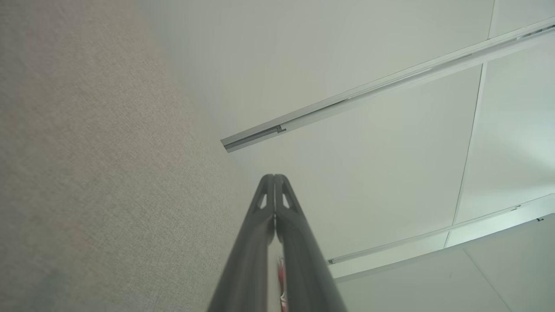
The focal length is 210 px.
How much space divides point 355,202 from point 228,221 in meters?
0.870

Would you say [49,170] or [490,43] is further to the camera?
[490,43]

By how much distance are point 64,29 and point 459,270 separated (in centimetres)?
170.5

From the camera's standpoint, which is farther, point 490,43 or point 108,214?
point 490,43

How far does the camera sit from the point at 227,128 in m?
0.792

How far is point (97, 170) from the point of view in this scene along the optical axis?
16.8 cm

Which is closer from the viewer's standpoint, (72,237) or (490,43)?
(72,237)

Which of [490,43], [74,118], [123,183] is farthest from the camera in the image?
[490,43]

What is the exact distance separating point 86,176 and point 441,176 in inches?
50.12

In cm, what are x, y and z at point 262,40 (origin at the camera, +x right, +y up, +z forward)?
(-4.6, 37.3, 63.3)

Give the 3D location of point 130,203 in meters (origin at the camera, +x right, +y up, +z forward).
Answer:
(-0.133, -0.036, 0.189)

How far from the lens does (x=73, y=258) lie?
0.442 feet

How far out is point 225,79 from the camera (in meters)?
0.687

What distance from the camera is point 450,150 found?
3.022ft

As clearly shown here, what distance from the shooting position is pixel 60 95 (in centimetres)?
15.6

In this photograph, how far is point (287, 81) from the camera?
0.713 metres

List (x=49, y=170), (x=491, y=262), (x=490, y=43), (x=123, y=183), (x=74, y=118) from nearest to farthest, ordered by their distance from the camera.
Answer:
1. (x=49, y=170)
2. (x=74, y=118)
3. (x=123, y=183)
4. (x=490, y=43)
5. (x=491, y=262)

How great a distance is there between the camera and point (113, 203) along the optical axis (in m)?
0.173

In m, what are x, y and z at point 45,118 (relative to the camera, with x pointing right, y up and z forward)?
(-0.163, 0.032, 0.141)

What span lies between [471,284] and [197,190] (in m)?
1.543

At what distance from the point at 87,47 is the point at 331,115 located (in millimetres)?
719

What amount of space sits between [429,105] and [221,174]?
2.713 ft

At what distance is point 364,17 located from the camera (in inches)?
24.40
